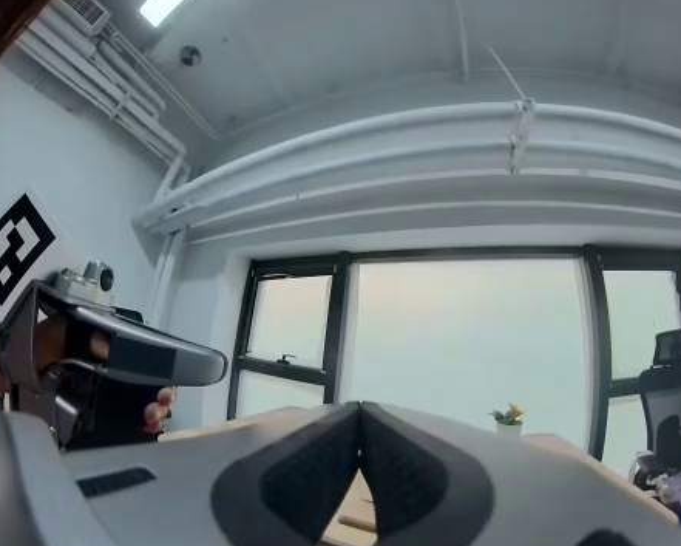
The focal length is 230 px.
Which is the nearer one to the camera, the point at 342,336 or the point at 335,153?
the point at 335,153

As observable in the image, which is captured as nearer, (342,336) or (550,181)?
(550,181)

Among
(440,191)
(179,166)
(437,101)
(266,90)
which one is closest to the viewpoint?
(440,191)

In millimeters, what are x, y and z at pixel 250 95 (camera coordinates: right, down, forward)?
(-899, -1744, 1951)

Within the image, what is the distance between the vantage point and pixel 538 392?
3.281 ft

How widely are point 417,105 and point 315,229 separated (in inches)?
47.64

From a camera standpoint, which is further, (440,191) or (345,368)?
(345,368)

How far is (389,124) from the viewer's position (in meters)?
0.924

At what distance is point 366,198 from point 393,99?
36.96 inches

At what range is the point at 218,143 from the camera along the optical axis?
247.0cm

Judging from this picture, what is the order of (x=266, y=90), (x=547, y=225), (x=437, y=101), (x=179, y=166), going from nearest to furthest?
1. (x=547, y=225)
2. (x=437, y=101)
3. (x=266, y=90)
4. (x=179, y=166)

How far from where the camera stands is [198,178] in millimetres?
1479

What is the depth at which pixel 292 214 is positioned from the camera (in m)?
1.737

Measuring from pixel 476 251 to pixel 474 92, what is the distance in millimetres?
1245

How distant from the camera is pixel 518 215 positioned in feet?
3.520

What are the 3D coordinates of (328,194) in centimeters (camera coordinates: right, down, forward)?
(-8.5, -52.2, 151.5)

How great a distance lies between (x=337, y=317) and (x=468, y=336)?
0.875m

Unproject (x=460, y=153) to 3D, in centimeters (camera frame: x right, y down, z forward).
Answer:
(56.9, -58.4, 98.0)

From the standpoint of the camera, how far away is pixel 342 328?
1.576m

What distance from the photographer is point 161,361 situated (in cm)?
10.6

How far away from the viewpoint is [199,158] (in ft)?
7.789

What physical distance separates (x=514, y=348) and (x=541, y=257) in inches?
24.73

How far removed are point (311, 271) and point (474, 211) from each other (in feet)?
4.072
